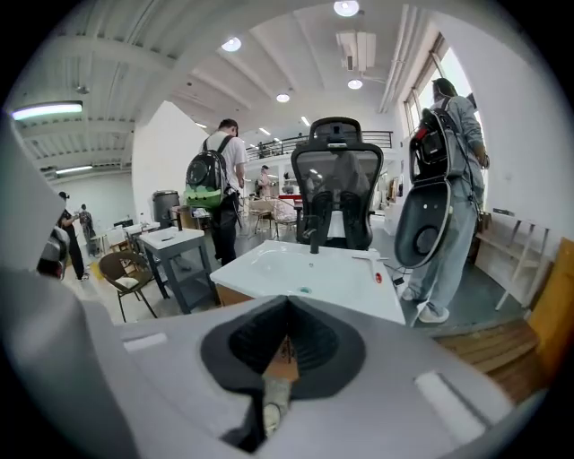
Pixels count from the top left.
Looking at this photo, would you say the spot at (411, 212) is nearer to the camera than the squeegee @ (375, 265)? Yes or no? no
Okay, the spot at (264, 115) versus the spot at (384, 241): which one's closer to the camera? Tell me briefly. The nearer one is the spot at (384, 241).
How far from the camera would you say the spot at (322, 111) is? Tell me briefly. About 451 cm.
From this vantage point, how far off is the spot at (183, 160)? Tell me briefly. I'd say 272 cm.
Say the depth of the spot at (193, 272). Tell me briefly. Depth: 103 cm.
From this vantage point, how far off is the spot at (360, 194)? Tell me briefly. About 72 cm.
Say how far the squeegee @ (375, 265) is from the spot at (193, 272). Tell me briefly. That's roughly 133 cm.
